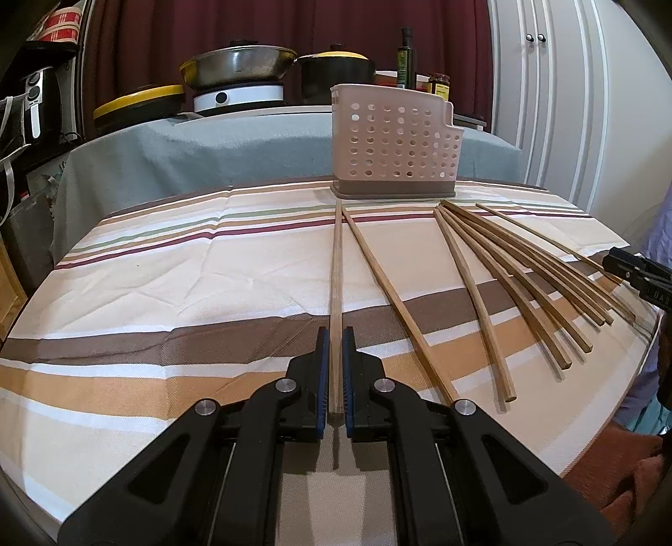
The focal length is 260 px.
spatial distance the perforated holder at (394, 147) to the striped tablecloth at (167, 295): 29.2 cm
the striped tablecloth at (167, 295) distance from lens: 15.9 cm
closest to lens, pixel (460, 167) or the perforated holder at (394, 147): the perforated holder at (394, 147)
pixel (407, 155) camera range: 30.0 cm
